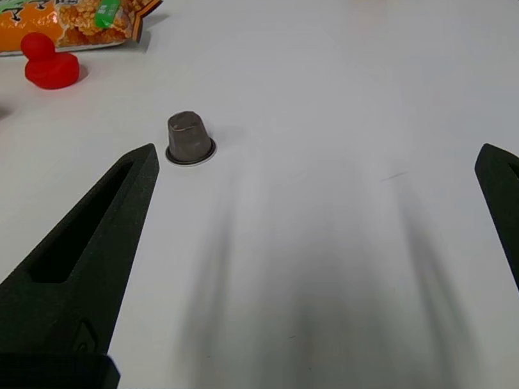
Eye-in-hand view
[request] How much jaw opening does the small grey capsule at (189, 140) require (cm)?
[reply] 3.2 centimeters wide.
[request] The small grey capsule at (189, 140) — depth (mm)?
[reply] Maybe 283 millimeters.
